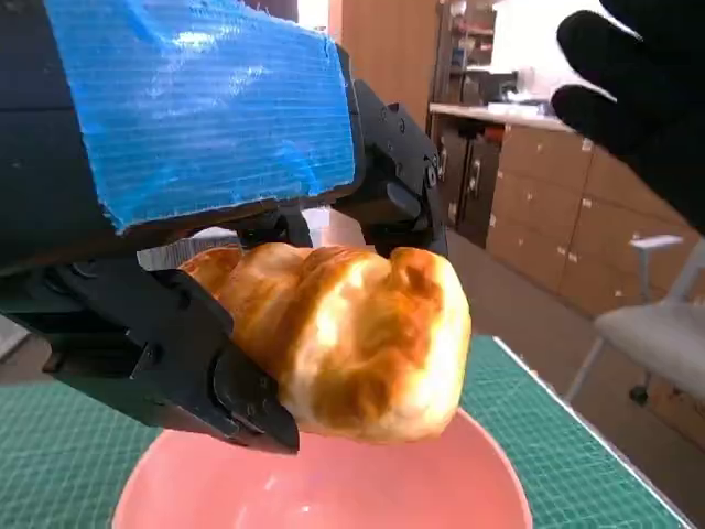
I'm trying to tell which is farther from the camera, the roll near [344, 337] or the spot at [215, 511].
spot at [215, 511]

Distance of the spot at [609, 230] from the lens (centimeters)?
197.2

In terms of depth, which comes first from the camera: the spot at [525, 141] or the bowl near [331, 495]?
bowl near [331, 495]

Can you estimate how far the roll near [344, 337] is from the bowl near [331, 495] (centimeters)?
22.8

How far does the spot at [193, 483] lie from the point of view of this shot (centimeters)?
24.5

